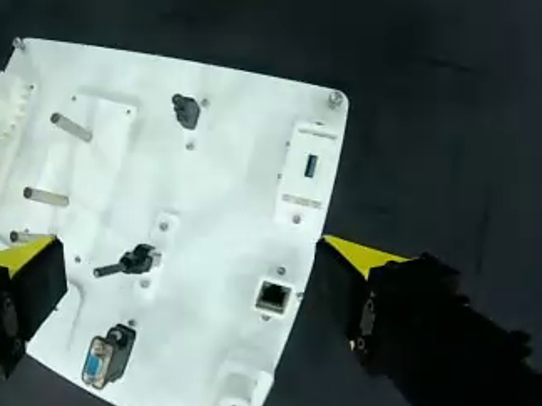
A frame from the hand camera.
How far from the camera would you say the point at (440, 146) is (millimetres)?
219 millimetres

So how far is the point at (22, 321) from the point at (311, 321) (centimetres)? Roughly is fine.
17 centimetres

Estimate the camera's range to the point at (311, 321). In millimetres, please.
213 millimetres

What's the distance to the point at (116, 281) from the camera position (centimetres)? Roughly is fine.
22 centimetres

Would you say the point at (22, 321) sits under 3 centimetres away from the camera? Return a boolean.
false

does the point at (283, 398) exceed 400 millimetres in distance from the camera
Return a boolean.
false

